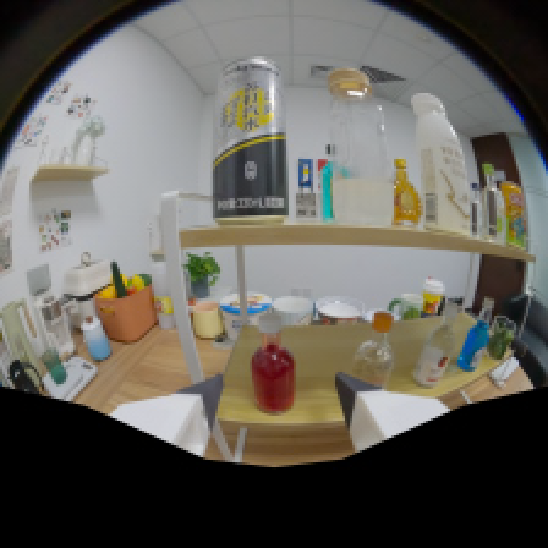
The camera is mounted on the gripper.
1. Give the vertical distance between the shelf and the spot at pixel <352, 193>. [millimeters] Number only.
191
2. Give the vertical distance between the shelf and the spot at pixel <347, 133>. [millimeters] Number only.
237
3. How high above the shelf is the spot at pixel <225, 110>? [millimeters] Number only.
254
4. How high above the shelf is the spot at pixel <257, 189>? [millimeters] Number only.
192
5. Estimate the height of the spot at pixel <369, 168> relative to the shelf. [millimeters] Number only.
210
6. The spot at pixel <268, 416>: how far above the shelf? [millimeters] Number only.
0
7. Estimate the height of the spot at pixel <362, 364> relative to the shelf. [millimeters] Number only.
55
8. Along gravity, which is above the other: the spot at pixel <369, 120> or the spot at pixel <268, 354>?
spot at pixel <369, 120>
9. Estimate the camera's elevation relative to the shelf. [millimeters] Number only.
173
